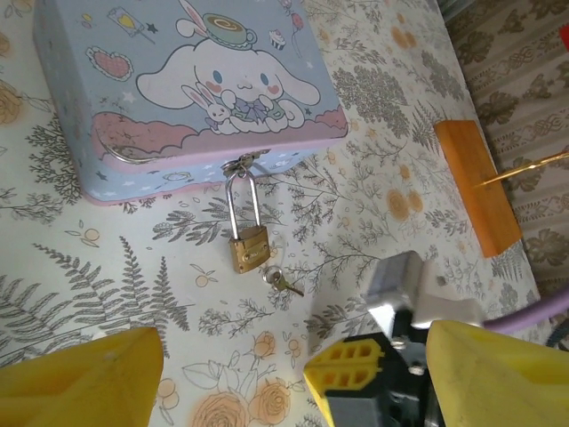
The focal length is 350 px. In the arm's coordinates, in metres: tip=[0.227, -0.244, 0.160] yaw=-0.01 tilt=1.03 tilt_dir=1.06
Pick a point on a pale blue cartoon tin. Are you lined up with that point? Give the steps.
Pale blue cartoon tin: at (179, 89)
Spot straight below the gripper: (139, 353)
Error right in the image ≈ -0.021 m (as if seen from straight overhead; perspective puts the point's pixel right of the landing spot)
Error up in the image ≈ 0.126 m
Image right, in the arm's axes = (cos(yaw), sin(yaw)) = (cos(-0.01), sin(-0.01)) = (1.000, -0.010)
Image up, in the arm's axes = (-sin(yaw), cos(yaw)) = (0.010, 1.000)
Move = error right · image right + error up · image up = -0.021 · (1.000, -0.010) + 0.126 · (0.010, 1.000) = (-0.020, 0.126) m
Goal = tip + move = (0.227, -0.244) + (-0.020, 0.126) = (0.207, -0.118) m
Distance to move = √((-0.020)² + 0.126²) = 0.128 m
Lined up (within 0.02 m)? 0.128 ≥ 0.02, so no
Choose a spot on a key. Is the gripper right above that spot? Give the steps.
Key: at (282, 282)
Spot straight below the gripper: (139, 353)
Error right in the image ≈ 0.100 m
Error up in the image ≈ 0.053 m
Image right, in the arm's axes = (cos(yaw), sin(yaw)) = (cos(-0.01), sin(-0.01)) = (1.000, -0.010)
Image up, in the arm's axes = (-sin(yaw), cos(yaw)) = (0.010, 1.000)
Move = error right · image right + error up · image up = 0.100 · (1.000, -0.010) + 0.053 · (0.010, 1.000) = (0.101, 0.052) m
Goal = tip + move = (0.227, -0.244) + (0.101, 0.052) = (0.328, -0.192) m
Distance to move = √(0.101² + 0.052²) = 0.114 m
Lined up (within 0.02 m)? 0.114 ≥ 0.02, so no
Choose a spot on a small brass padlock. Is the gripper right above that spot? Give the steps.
Small brass padlock: at (249, 247)
Spot straight below the gripper: (139, 353)
Error right in the image ≈ 0.058 m
Error up in the image ≈ 0.069 m
Image right, in the arm's axes = (cos(yaw), sin(yaw)) = (cos(-0.01), sin(-0.01)) = (1.000, -0.010)
Image up, in the arm's axes = (-sin(yaw), cos(yaw)) = (0.010, 1.000)
Move = error right · image right + error up · image up = 0.058 · (1.000, -0.010) + 0.069 · (0.010, 1.000) = (0.059, 0.068) m
Goal = tip + move = (0.227, -0.244) + (0.059, 0.068) = (0.286, -0.176) m
Distance to move = √(0.059² + 0.068²) = 0.090 m
Lined up (within 0.02 m)? 0.090 ≥ 0.02, so no
